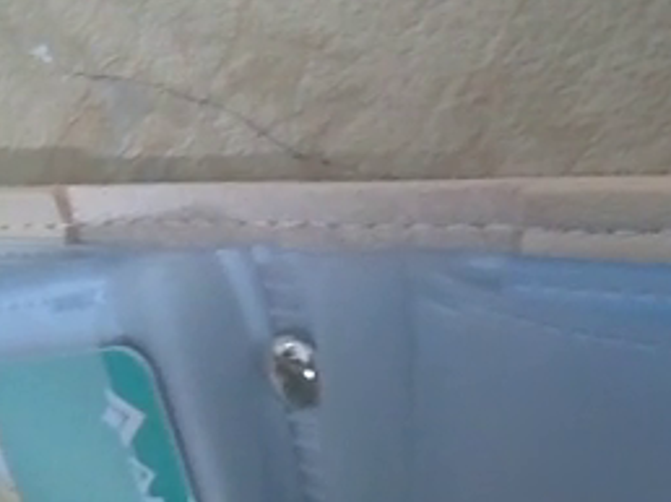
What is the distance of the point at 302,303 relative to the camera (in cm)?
8.4

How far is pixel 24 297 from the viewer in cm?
9.3

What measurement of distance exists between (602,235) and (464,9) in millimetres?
18

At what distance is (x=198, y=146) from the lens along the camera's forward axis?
89 millimetres

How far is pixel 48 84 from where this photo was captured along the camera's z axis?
0.096 m

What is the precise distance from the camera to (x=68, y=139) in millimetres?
96

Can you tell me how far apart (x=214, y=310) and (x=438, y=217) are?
0.068 ft

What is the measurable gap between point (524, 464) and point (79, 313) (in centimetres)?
4.0

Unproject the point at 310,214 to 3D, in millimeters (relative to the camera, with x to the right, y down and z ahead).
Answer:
(-2, -3, 83)

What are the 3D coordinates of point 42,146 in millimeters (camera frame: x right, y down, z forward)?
(-28, -10, 98)

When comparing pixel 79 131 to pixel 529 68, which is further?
pixel 79 131

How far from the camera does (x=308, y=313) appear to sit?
0.276 feet

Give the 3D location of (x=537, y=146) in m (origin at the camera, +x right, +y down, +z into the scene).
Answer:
(0.014, -0.007, 0.073)

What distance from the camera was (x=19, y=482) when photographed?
0.100 metres

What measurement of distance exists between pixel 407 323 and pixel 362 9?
2.4 centimetres

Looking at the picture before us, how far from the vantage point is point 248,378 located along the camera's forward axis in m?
0.087

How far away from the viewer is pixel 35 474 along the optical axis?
98 millimetres
